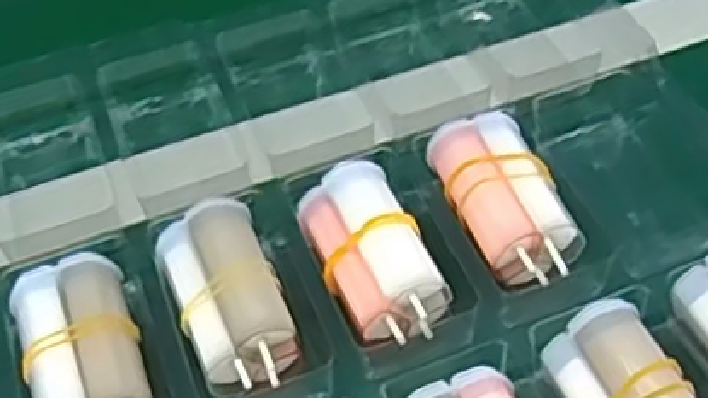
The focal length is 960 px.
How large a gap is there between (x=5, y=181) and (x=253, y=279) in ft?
0.492

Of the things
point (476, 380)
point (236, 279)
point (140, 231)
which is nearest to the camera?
point (476, 380)

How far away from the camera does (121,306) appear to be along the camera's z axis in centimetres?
33.1

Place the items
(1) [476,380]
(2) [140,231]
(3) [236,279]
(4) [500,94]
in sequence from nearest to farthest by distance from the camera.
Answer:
(1) [476,380] → (3) [236,279] → (2) [140,231] → (4) [500,94]

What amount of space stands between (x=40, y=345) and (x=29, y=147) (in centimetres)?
13.4

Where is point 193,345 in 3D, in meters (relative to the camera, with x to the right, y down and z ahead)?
(-0.053, 0.048, 0.320)

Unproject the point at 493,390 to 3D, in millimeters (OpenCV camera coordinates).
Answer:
(42, 57, 286)

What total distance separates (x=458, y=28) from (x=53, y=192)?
19.4 cm

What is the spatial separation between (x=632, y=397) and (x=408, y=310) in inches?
3.10

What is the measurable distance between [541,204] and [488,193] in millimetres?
19

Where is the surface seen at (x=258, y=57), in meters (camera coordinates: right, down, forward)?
(-0.043, -0.064, 0.440)

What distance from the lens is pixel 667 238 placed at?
35.7 cm

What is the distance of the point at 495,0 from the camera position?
45.9 centimetres

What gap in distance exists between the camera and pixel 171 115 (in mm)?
430

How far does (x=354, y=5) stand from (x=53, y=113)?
14.1 cm

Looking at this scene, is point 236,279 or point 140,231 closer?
point 236,279

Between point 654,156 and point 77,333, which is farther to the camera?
point 654,156

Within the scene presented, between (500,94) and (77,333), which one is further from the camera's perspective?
(500,94)

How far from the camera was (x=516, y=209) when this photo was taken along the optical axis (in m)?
0.335

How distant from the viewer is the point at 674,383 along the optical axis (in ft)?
0.920

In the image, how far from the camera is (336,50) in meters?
0.447

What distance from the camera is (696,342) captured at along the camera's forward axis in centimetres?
31.0

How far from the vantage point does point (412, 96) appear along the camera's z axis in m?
0.431
